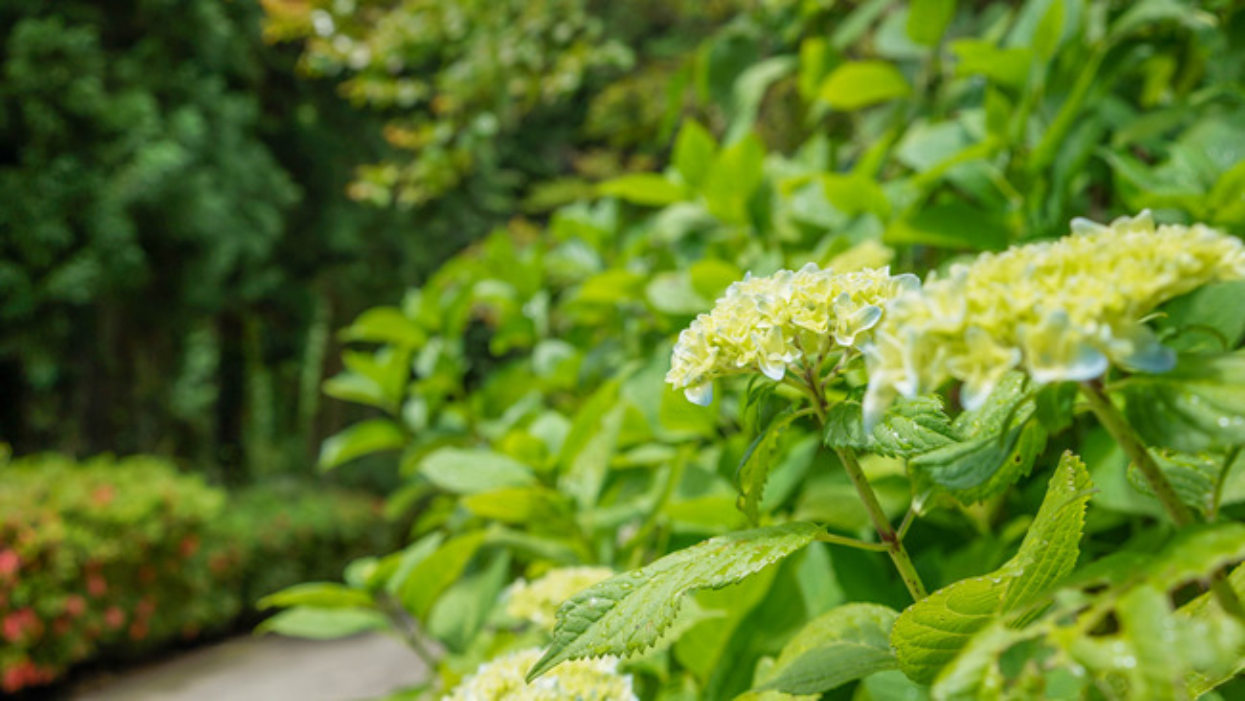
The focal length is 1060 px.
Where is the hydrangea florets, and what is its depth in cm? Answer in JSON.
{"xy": [780, 324], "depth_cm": 45.3}
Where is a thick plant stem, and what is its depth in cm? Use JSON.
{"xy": [1155, 483], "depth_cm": 37.1}
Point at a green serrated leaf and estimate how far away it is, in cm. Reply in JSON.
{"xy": [661, 592], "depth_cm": 43.6}
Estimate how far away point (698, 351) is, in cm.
47.2
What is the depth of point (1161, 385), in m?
0.370
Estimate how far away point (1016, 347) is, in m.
0.358
